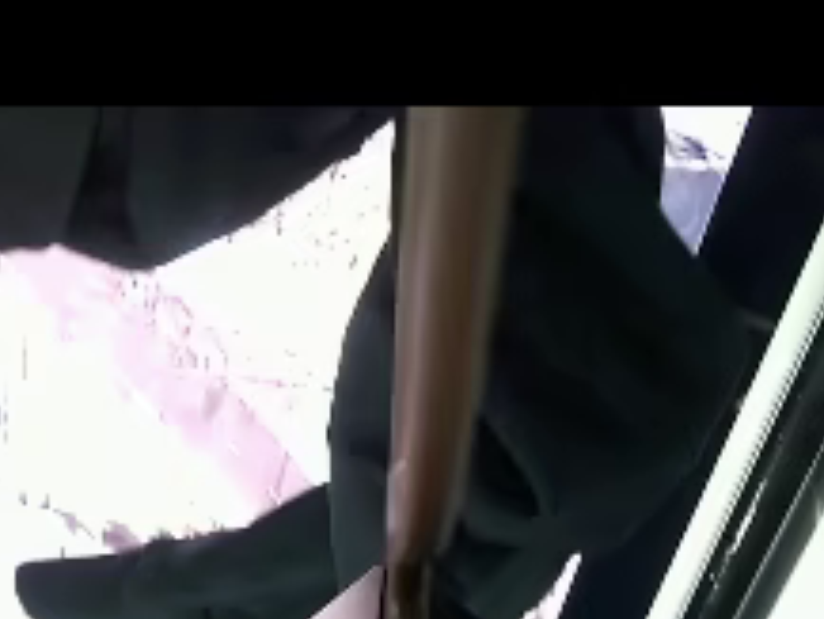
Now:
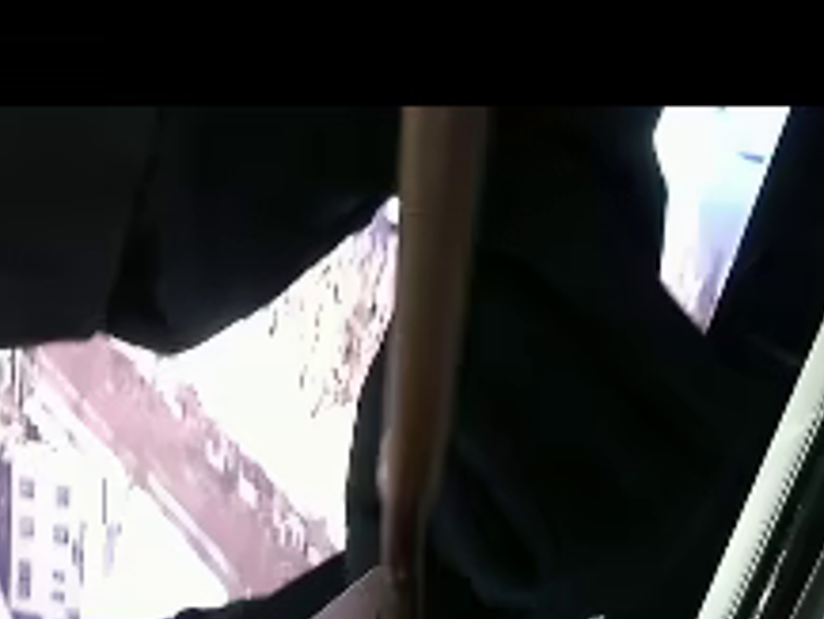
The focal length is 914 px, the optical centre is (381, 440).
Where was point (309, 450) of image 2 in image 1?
[290, 368]
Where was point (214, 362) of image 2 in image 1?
[190, 273]
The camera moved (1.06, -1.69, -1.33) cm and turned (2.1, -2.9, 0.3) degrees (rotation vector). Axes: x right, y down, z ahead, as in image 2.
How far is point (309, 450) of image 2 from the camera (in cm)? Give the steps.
In image 1: (290, 368)
Lens distortion: small
With the camera's turn undone = (290, 368) rotated by (-2.1, 2.9, -0.3) degrees = (336, 402)
Disparity in y = 402 - 450 = -48 px
Pixels from centre = 402 - 440 = -38 px
Depth = (focal length * move down - pixels from centre * move ahead) / disparity = (914 * (-1.69) - (-38) * (-1.33)) / (-48) = (-1544.66 - 50.54) / (-48) = -1595.2 / (-48) = 33.2 cm
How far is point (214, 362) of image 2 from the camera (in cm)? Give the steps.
In image 1: (190, 273)
Lens distortion: small
With the camera's turn undone = (190, 273) rotated by (-2.1, 2.9, -0.3) degrees = (238, 310)
Disparity in y = 310 - 362 = -52 px
Pixels from centre = 310 - 440 = -130 px
Depth = (focal length * move down - pixels from centre * move ahead) / disparity = (914 * (-1.69) - (-130) * (-1.33)) / (-52) = (-1544.66 - 172.9) / (-52) = -1717.56 / (-52) = 33.0 cm
